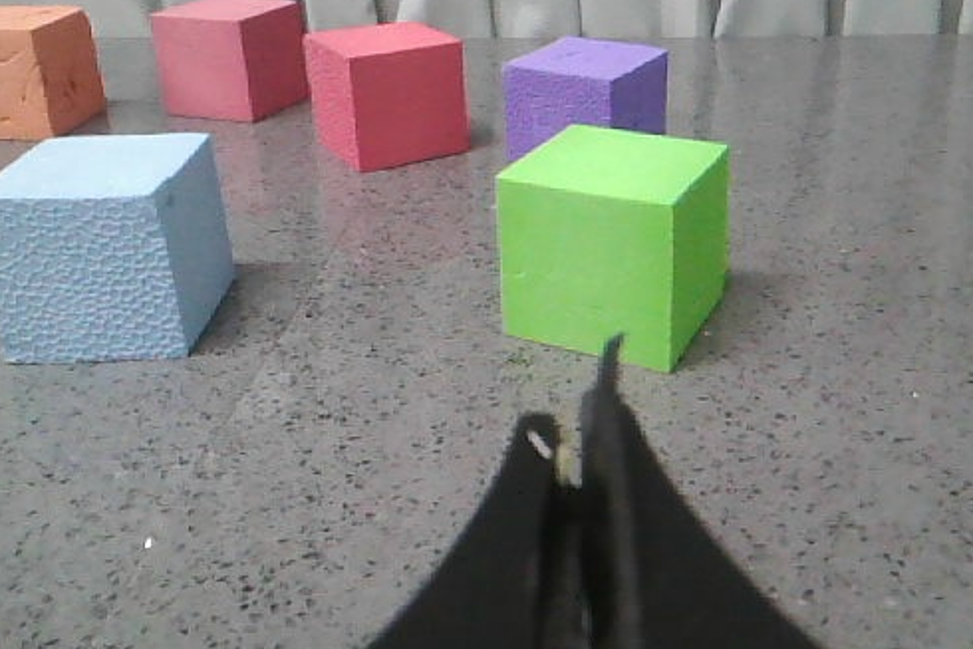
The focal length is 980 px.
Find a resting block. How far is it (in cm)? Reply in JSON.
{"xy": [100, 231], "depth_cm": 31.3}
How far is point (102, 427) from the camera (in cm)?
29.5
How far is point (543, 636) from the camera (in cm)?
7.1
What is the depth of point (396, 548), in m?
0.244
